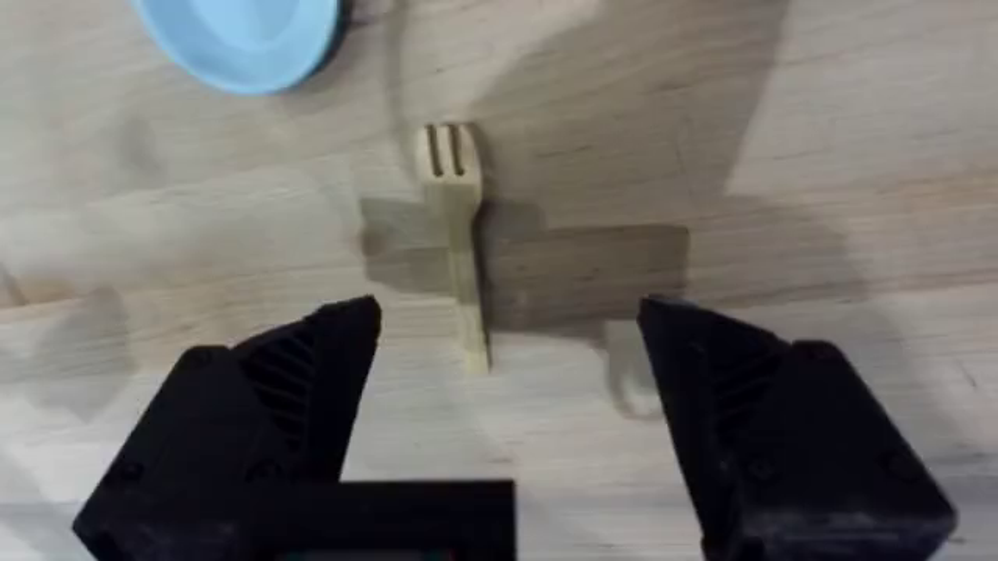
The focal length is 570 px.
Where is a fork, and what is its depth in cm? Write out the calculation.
Location: (456, 234)
Endpoints: (441, 124), (489, 342)
Size in the image = √((489 - 441)² + (342 - 124)²) = 223 px
Actual size ≈ 9.8 cm
Distance = focal length · actual size / size in the image = 570 · 9.8 / 223 = 25.0 cm
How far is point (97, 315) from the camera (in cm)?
29.2
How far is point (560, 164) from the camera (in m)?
0.217
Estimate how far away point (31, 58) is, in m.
0.236
